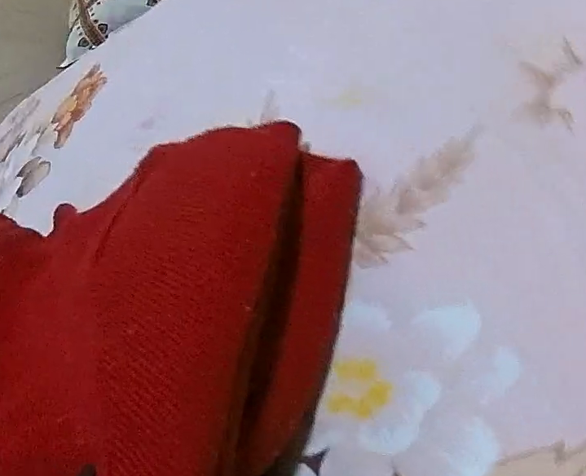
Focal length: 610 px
Operator: Verify: the surface at (x=362, y=125) has smaller depth from the camera than the surface at (x=73, y=38).
a: Yes
b: No
Robot: a
Operator: the depth at the surface at (x=580, y=385)?
a: 133 mm
b: 221 mm
Robot: a
Operator: The surface at (x=313, y=90) is less than 100 mm from camera, true?
a: Yes
b: No
Robot: b
Operator: does the surface at (x=17, y=12) sit further than 930 mm away from the lens
a: No
b: Yes
Robot: b
